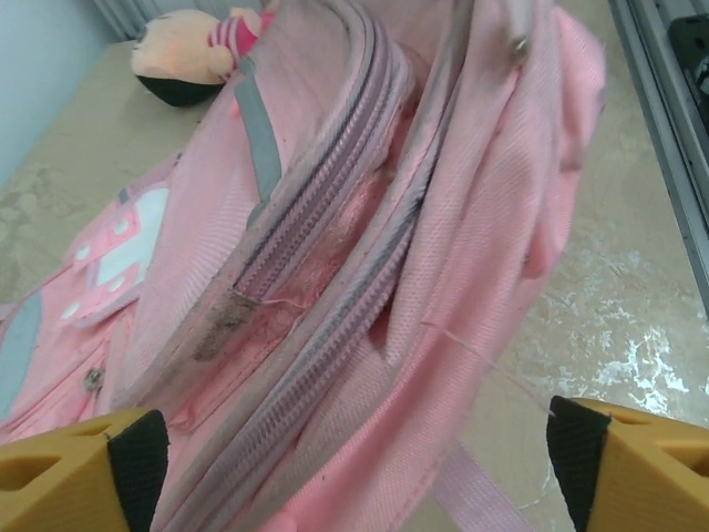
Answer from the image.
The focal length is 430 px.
Which way would a fan aimed from the pink strap seen at (476, 504) at the grey reflective strip seen at (18, 344) push the air, left or right as seen by the camera? Format: JSON
Answer: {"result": "left"}
Is 'go right' good advice for getting the gripper to the grey reflective strip seen at (18, 344), judging by the camera view? Format: JSON
Answer: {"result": "no"}
